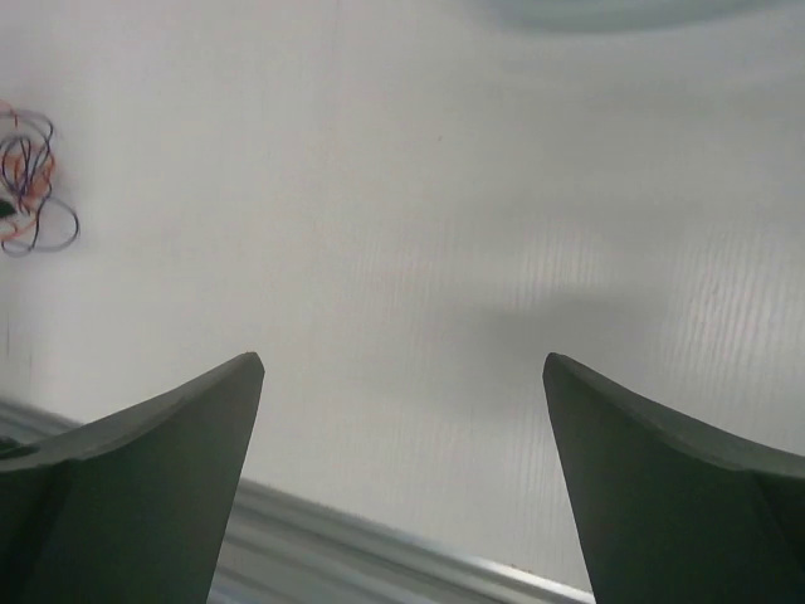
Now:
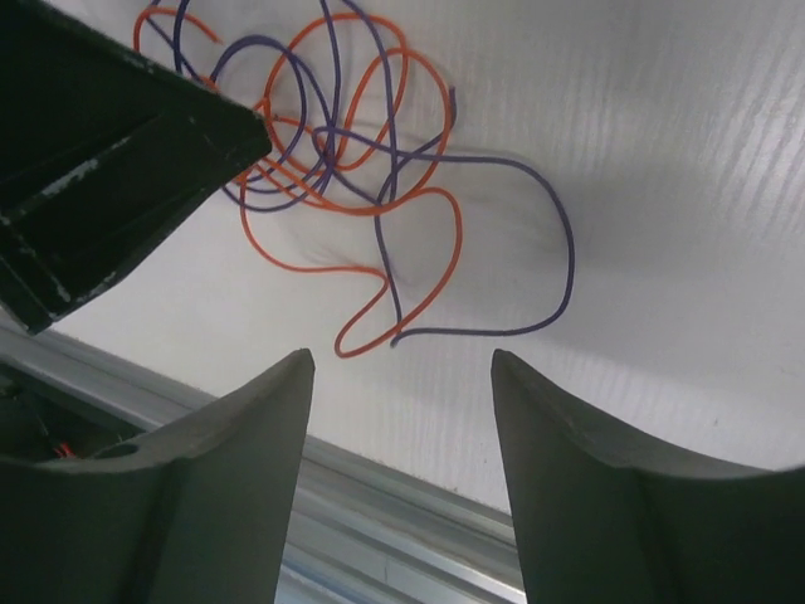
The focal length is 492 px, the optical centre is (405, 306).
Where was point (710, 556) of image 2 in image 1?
on the gripper
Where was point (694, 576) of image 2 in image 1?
on the gripper
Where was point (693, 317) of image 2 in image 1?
[358, 374]
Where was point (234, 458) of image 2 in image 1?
on the gripper
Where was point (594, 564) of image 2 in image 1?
on the gripper
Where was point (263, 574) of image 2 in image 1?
on the gripper
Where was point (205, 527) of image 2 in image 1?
on the gripper
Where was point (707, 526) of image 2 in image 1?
on the gripper
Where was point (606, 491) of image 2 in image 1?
on the gripper
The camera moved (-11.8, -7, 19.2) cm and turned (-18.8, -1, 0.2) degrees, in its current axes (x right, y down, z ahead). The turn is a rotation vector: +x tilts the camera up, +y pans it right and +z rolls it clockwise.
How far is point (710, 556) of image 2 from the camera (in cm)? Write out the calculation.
In image 1: it moves with the camera, so can't triangulate
Estimated depth ~ 4.8 cm
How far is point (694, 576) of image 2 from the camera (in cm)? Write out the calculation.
In image 1: it moves with the camera, so can't triangulate
Estimated depth ~ 5.1 cm
